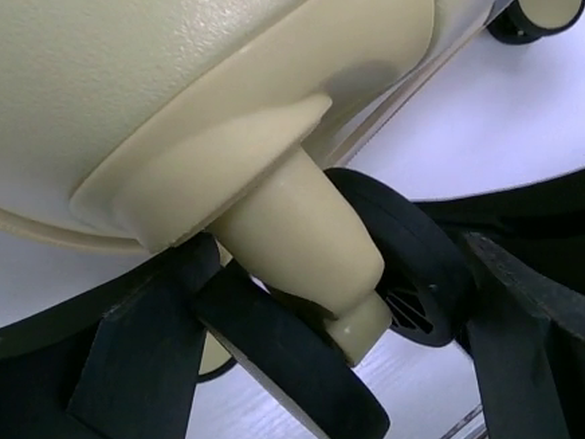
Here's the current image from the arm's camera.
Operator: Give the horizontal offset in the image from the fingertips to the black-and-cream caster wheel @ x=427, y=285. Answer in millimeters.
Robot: right: 22 mm
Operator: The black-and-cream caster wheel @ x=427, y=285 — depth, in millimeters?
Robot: 123 mm
